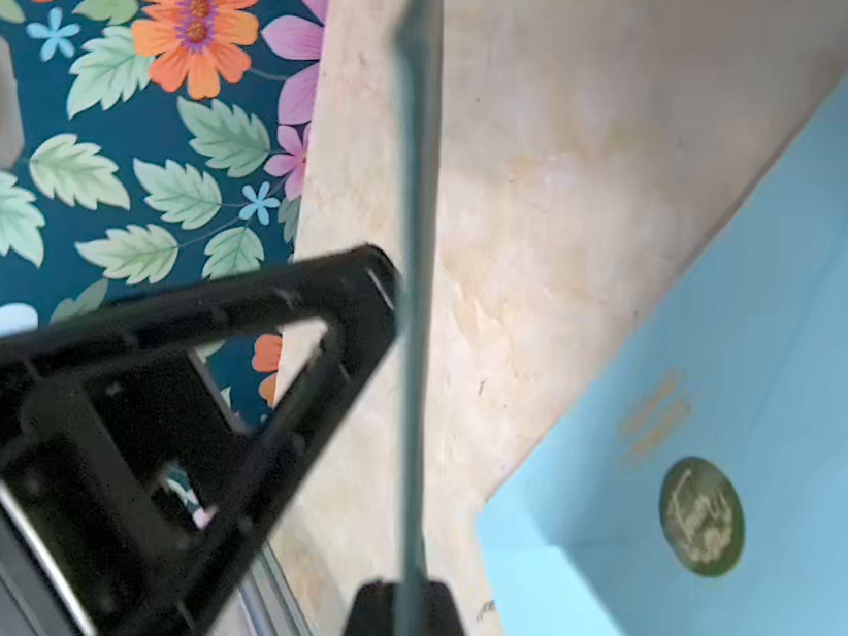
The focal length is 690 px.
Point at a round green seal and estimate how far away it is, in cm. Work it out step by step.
Location: (698, 496)
Edge pixels: (663, 528), (740, 505)
Apparent size = √((740 - 663)² + (528 - 505)²) = 80 px
True size ≈ 2.5 cm
Distance from the camera = focal length × true size / apparent size = 690 × 2.5 / 80 = 21.6 cm
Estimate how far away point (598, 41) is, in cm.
25.2
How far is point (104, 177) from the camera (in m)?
0.49
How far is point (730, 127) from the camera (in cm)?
20.5
